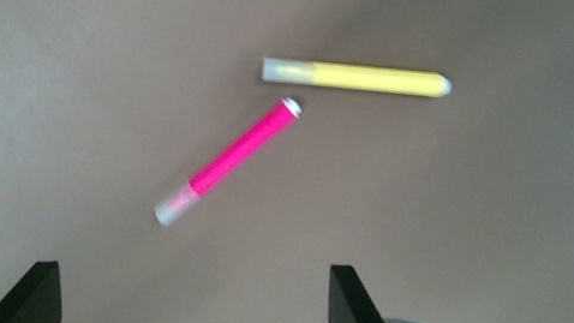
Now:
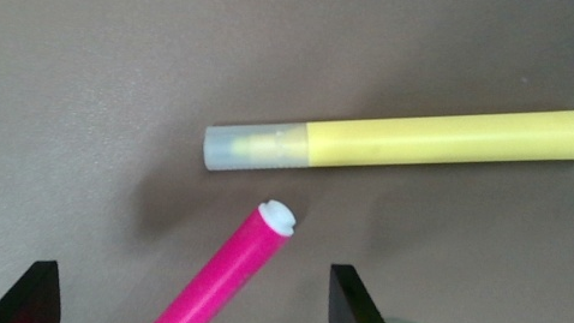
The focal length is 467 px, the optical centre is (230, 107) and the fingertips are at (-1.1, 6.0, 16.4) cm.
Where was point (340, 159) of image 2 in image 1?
[328, 83]
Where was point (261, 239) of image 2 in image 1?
[285, 117]
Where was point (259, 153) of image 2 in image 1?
[290, 74]
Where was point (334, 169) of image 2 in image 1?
[324, 88]
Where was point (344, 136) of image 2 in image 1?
[331, 71]
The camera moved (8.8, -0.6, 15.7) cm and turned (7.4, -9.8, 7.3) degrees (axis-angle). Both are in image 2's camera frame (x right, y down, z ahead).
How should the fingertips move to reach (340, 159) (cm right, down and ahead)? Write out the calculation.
Match in image 1: (328, 83)
Lens distortion: small
Without the rotation = (328, 83) rotated by (-7.4, 9.8, -7.3) degrees = (415, 126)
Disparity in x = 415 - 340 = 75 px
Pixels from centre = 415 - 230 = 185 px
Depth = (focal length · move right - pixels from centre · move ahead) / disparity = (467 · 8.8 - 185 · 15.7) / 75 = (4109.6 - 2904.5) / 75 = 1205.1 / 75 = 16.1 cm
Right of the camera = (x - centre x) · depth / focal length = (340 - 230) · 16.1 / 467 = 3.8 cm
Down from the camera = (y - centre y) · depth / focal length = (159 - 107) · 16.1 / 467 = 1.8 cm
From the fingertips = (right, down, depth) - fingertips = (3.8, 1.8, 16.1) - (-1.1, 6.0, 16.4) = (4.9, -4.2, -0.3) cm
Between the fingers? no
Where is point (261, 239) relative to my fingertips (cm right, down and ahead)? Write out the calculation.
Match in image 1: (285, 117)
Lens distortion: small
Without the rotation = (285, 117) rotated by (-7.4, 9.8, -7.3) degrees = (374, 167)
Disparity in x = 374 - 261 = 113 px
Pixels from centre = 374 - 230 = 144 px
Depth = (focal length · move right - pixels from centre · move ahead) / disparity = (467 · 8.8 - 144 · 15.7) / 113 = (4109.6 - 2260.8) / 113 = 1848.8 / 113 = 16.4 cm
Right of the camera = (x - centre x) · depth / focal length = (261 - 230) · 16.4 / 467 = 1.1 cm
Down from the camera = (y - centre y) · depth / focal length = (239 - 107) · 16.4 / 467 = 4.6 cm
From the fingertips = (right, down, depth) - fingertips = (1.1, 4.6, 16.4) - (-1.1, 6.0, 16.4) = (2.2, -1.4, 0.0) cm
Between the fingers? maybe
